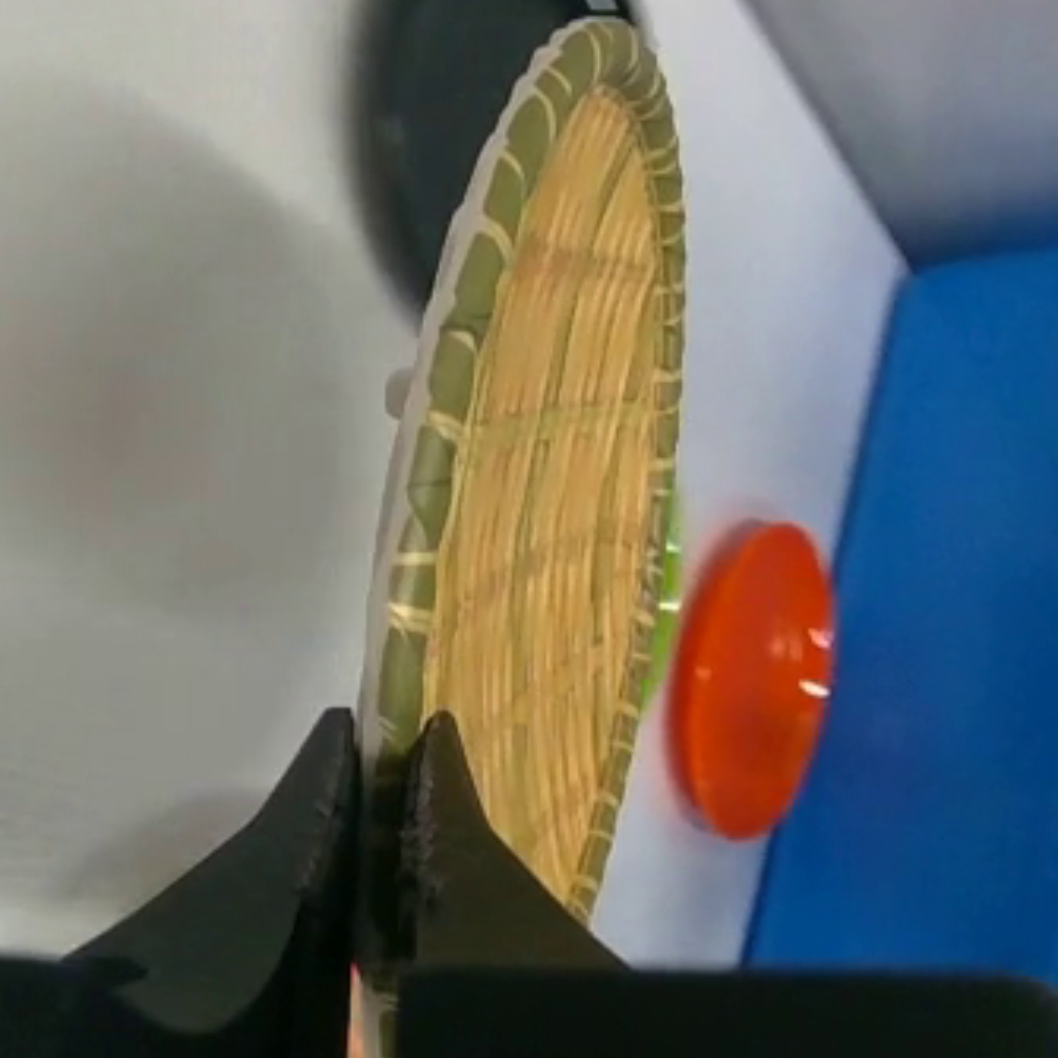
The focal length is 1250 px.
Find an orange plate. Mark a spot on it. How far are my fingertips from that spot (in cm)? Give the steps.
Where the fingertips would meet: pixel (388, 728), depth ~ 14.9 cm
Orange plate: pixel (750, 686), depth ~ 59.2 cm
Ahead = object depth - fingertip depth = 59.2 - 14.9 = 44.3 cm
Right of the fingertips ~ 15.4 cm
Down from the fingertips ~ 3.0 cm
Distance = sqrt(ahead**2 + right**2 + down**2) = sqrt(44.3**2 + 15.4**2 + 3.0**2) = 47.0 cm
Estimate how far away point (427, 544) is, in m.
0.13
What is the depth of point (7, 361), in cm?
26.6
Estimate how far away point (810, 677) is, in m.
0.62
